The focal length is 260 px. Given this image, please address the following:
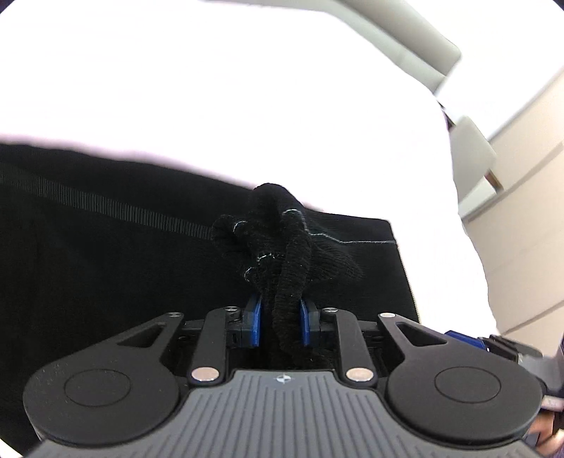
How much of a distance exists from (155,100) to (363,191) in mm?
363

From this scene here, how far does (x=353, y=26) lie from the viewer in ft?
2.589

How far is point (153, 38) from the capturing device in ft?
1.227

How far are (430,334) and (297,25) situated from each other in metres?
0.915

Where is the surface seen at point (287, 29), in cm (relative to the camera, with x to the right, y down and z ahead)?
(0.4, -62.9, 63.4)

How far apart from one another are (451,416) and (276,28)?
889 mm

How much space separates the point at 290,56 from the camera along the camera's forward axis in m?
0.593

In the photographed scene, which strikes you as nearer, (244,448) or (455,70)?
(244,448)

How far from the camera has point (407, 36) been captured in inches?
32.54

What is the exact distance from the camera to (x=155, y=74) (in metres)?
0.328

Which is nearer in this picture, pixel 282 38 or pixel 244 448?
pixel 244 448

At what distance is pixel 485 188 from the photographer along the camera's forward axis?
122.5 centimetres

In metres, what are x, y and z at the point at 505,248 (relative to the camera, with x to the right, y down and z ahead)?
(1.387, 0.101, 1.225)

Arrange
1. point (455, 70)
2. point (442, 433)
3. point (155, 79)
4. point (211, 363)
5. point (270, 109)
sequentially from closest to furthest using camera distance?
point (442, 433) < point (211, 363) < point (155, 79) < point (270, 109) < point (455, 70)

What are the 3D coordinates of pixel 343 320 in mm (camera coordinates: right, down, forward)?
(22, 33, 92)

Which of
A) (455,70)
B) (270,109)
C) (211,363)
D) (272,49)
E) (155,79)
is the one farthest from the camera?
(455,70)

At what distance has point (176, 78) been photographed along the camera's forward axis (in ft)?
1.144

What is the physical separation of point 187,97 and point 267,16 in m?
0.611

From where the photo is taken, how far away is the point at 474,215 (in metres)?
1.469

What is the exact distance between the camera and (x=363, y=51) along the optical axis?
0.725m

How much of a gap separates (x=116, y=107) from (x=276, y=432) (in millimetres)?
372

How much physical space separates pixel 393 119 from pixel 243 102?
0.507m
